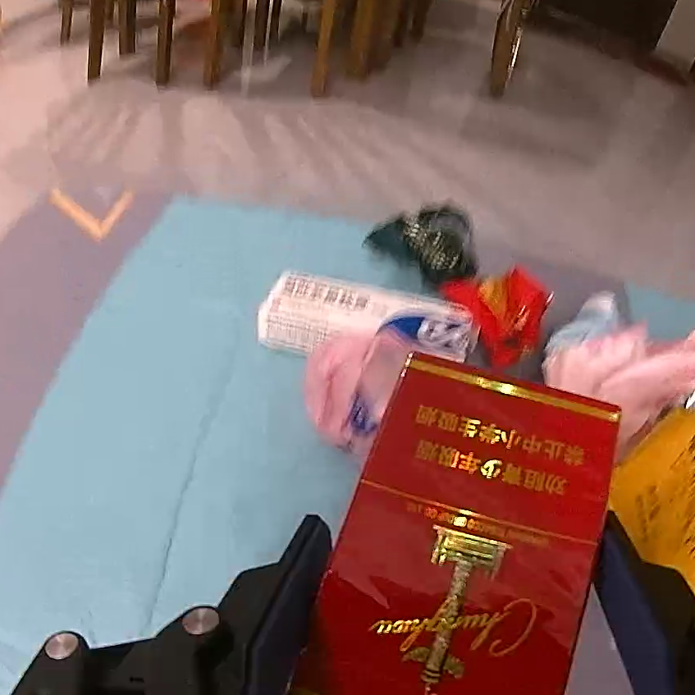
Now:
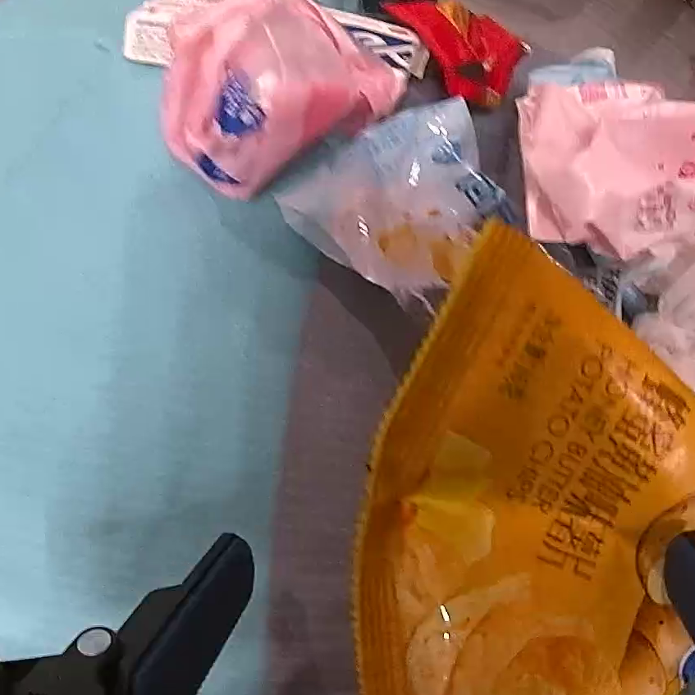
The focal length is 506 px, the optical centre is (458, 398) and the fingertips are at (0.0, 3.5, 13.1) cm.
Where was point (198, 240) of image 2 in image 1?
[344, 498]
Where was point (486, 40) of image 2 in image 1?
[519, 299]
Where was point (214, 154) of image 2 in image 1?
[348, 444]
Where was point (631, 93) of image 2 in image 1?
[622, 348]
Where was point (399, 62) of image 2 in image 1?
[457, 347]
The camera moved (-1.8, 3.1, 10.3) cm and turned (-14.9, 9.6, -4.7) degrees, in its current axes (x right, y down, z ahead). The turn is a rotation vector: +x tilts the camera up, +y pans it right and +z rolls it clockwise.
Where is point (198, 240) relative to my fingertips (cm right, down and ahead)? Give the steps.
Same point in image 1: (344, 498)
Lens distortion: too large to triangulate
Estimated depth ≈ 14.5 cm
Right of the camera ≈ -8.6 cm
Down from the camera ≈ -5.2 cm
From the fingertips = (right, down, depth) - fingertips = (-8.6, -5.2, 14.5) - (0.0, 3.5, 13.1) = (-8.6, -8.7, 1.4) cm
Between the fingers? no
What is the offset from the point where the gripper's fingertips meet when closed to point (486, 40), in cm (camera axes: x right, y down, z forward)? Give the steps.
Same point in image 1: (519, 299)
Lens distortion: too large to triangulate
Estimated depth ≈ 20.5 cm
Right of the camera ≈ 1.4 cm
Down from the camera ≈ -17.8 cm
From the fingertips = (right, down, depth) - fingertips = (1.4, -17.8, 20.5) - (0.0, 3.5, 13.1) = (1.4, -21.3, 7.4) cm
Between the fingers? no
